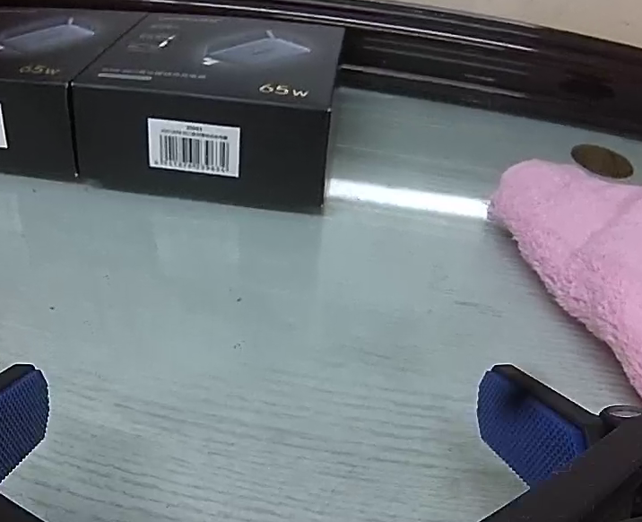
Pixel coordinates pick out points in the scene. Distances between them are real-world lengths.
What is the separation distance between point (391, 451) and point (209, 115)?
13.8cm

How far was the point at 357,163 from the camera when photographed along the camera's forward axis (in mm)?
304

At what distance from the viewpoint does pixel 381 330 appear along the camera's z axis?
0.712ft

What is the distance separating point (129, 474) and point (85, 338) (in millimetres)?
54

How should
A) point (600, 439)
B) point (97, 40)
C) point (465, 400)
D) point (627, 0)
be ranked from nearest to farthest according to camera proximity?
point (600, 439), point (465, 400), point (97, 40), point (627, 0)

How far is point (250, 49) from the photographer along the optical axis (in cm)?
27.9

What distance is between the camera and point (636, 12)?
0.327 metres

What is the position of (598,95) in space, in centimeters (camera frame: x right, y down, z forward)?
(15.7, -9.0, 34.5)

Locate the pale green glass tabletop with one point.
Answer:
(161, 323)

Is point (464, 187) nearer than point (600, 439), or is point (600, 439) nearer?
point (600, 439)

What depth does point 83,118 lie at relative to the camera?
0.249 metres

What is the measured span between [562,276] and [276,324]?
98 millimetres

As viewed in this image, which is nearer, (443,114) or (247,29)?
(247,29)

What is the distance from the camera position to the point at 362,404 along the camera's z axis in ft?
0.630

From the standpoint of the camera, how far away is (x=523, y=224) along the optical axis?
0.803ft

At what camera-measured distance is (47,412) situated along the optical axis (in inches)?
4.93

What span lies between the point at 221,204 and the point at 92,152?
57 millimetres

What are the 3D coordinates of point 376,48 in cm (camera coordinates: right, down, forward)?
(3.2, -11.6, 35.5)
